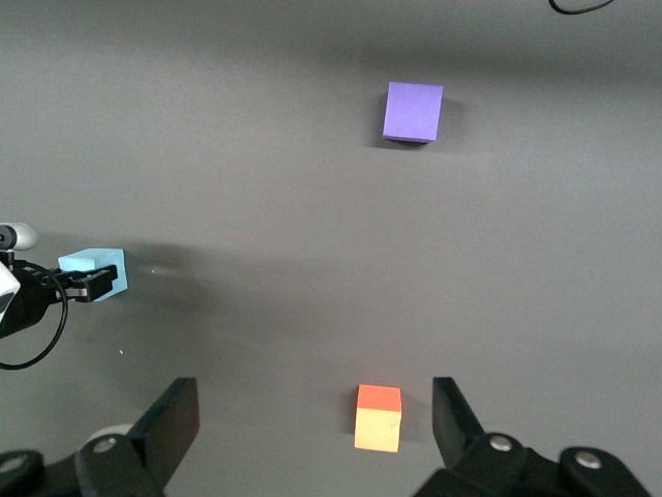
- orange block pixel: <379, 416>
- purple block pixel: <413, 111>
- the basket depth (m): no basket in view
